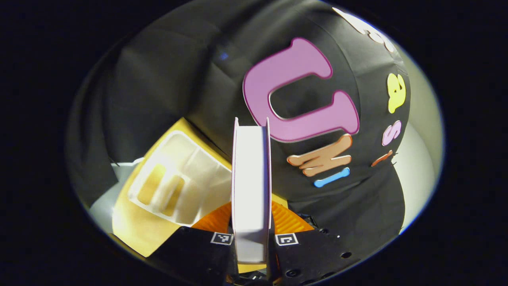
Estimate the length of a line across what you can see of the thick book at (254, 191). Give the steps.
Real size ≈ 3.0 cm
Edge pixels: (231, 191), (271, 191)
Apparent size = 271 - 231 = 40 px
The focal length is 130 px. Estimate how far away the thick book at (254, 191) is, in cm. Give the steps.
Depth = focal length · real size / apparent size = 130 · 3.0 / 40 = 9.8 cm
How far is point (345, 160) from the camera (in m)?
0.336
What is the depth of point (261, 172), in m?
0.097
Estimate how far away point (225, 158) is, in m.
0.427
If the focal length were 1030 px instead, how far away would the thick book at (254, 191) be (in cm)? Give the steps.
Depth = focal length · real size / apparent size = 1030 · 3.0 / 40 = 77.2 cm
